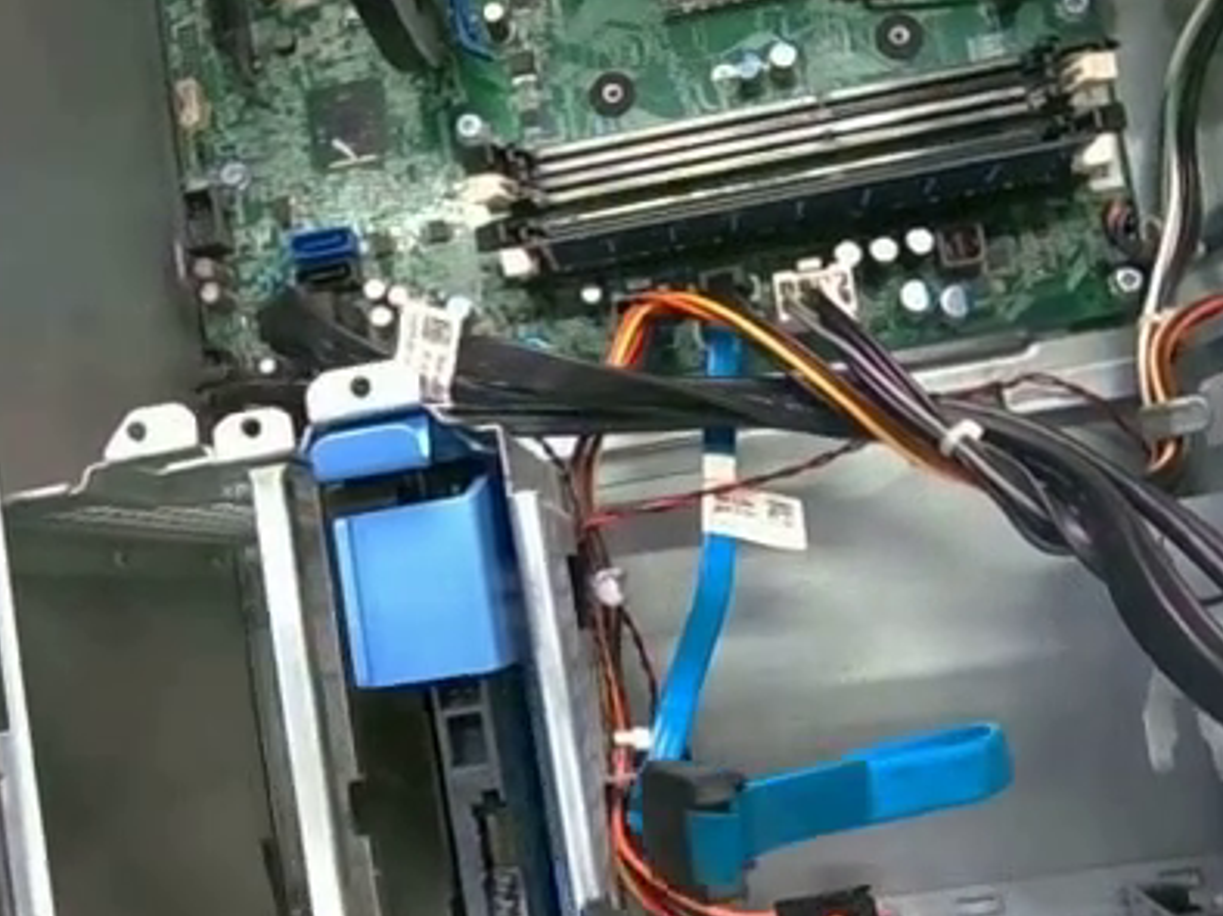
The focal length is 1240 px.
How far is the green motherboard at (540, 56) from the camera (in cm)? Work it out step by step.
Physical size ≈ 24.8 cm
Endpoints: (170, 70), (1104, 35)
Apparent size = √((1104 − 170)² + (70 − 35)²) = 935 px
Distance from the camera = focal length × physical size ÷ apparent size = 1240 × 24.8 ÷ 935 = 32.9 cm
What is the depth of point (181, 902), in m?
0.265
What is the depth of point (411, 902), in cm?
18.7
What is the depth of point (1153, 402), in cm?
28.9
